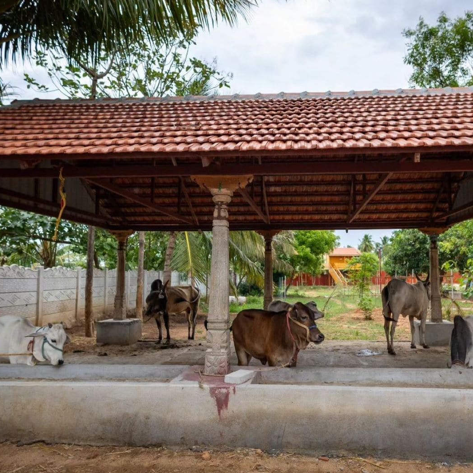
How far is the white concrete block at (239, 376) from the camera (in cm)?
456.6
